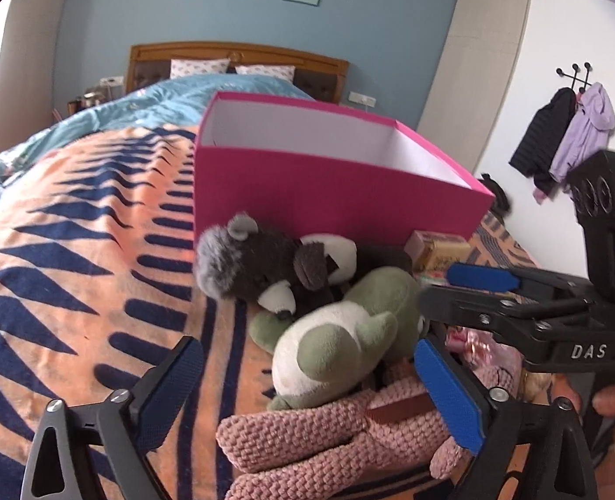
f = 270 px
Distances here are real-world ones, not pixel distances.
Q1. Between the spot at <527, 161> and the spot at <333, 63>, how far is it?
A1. Roughly 155.0 centimetres in a straight line.

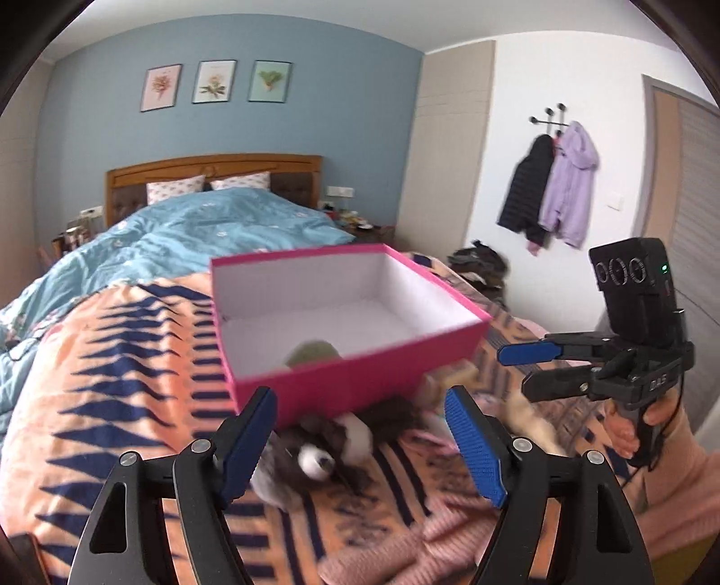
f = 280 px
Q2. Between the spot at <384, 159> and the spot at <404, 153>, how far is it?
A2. Roughly 21.7 centimetres in a straight line.

